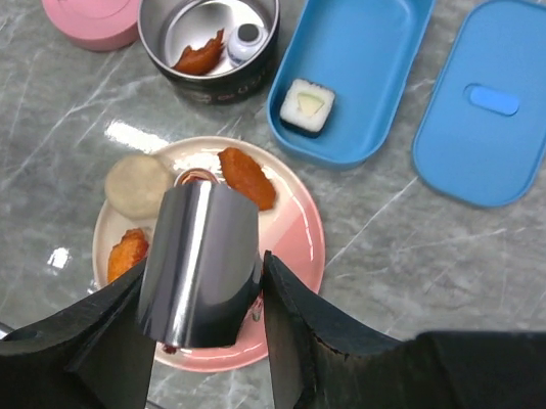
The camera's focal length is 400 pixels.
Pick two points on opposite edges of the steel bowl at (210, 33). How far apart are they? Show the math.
Physical size ≈ 11.4 cm
Edges: (140, 37), (277, 37)
Size in the image = 277 - 140 = 137 px
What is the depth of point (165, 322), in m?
0.102
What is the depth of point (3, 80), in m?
0.416
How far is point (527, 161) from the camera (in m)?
0.340
